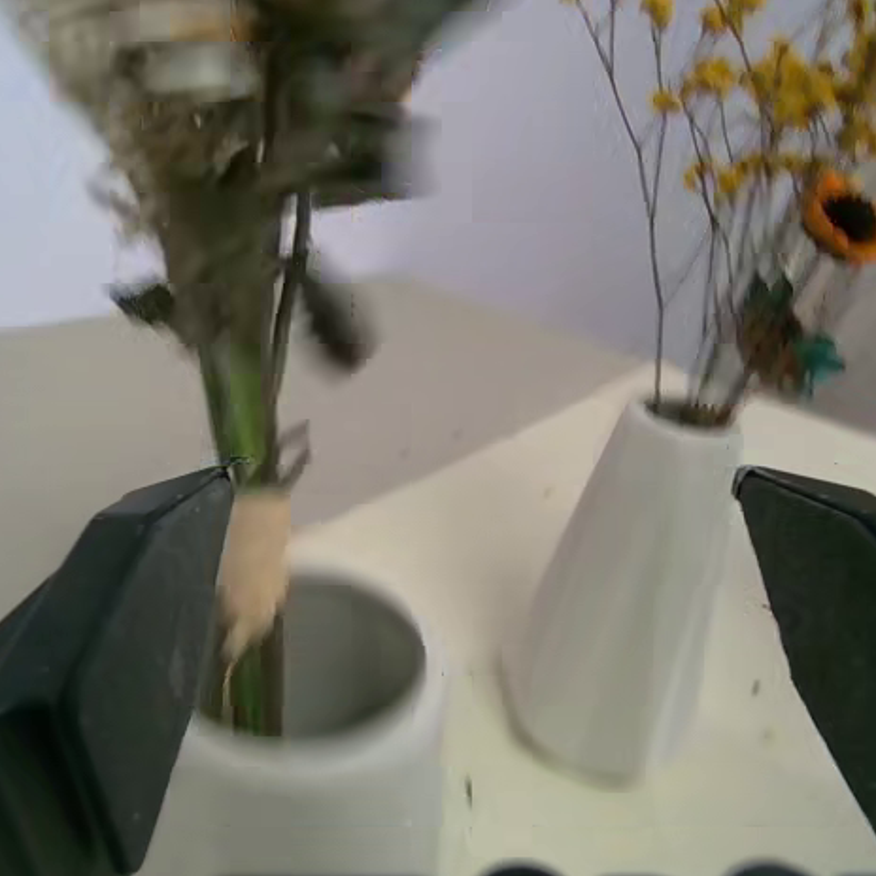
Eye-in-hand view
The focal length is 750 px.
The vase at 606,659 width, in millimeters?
59 mm
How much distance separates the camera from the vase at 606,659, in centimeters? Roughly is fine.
27 cm
